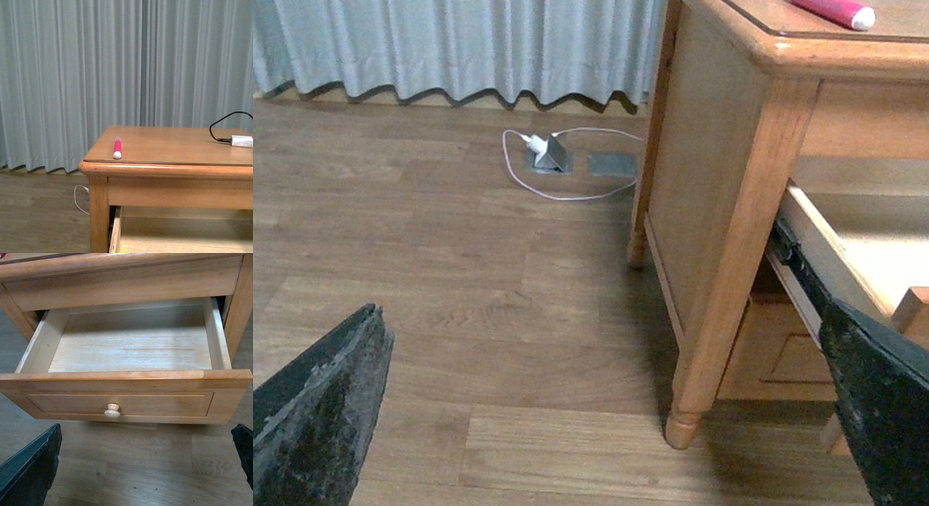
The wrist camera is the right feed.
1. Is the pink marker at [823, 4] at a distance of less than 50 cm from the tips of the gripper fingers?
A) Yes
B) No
A
